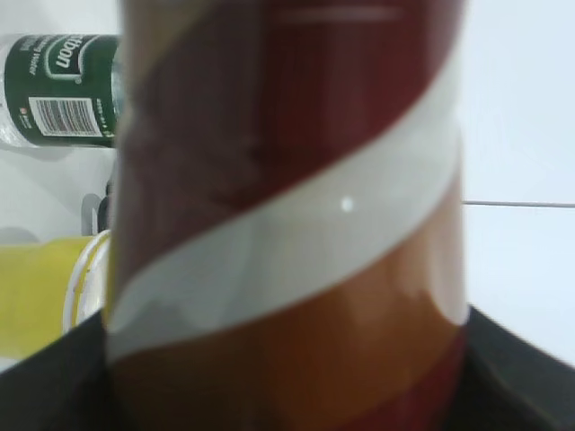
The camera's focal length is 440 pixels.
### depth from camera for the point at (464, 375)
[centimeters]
7.0 centimeters

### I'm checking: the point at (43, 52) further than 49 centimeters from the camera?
No

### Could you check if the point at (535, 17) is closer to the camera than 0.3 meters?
No

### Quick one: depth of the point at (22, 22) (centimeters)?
25.9 centimeters

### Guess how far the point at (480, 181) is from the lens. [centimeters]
52.4 centimeters

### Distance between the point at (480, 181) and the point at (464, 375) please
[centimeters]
49.7 centimeters

